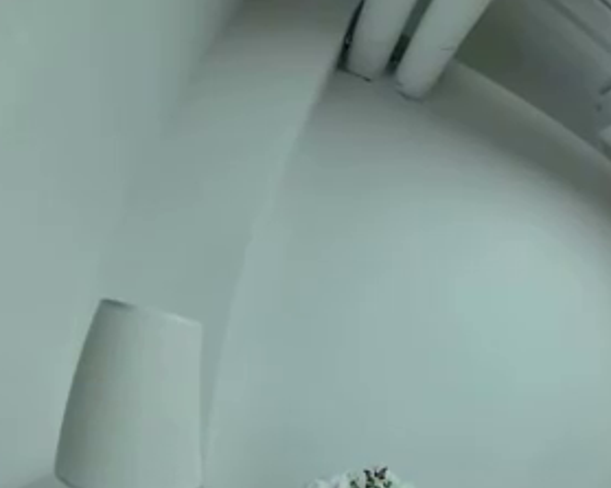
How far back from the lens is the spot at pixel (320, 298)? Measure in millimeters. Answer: ~1098 mm
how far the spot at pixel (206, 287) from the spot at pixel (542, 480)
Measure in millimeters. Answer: ~1419 mm
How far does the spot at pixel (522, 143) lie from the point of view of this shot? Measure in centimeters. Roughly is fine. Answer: ~138 cm
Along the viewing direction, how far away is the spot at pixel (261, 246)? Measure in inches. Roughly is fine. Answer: ~45 in
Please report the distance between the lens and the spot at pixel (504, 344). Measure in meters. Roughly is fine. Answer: ~1.06 m
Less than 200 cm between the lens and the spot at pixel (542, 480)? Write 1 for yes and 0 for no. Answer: 1
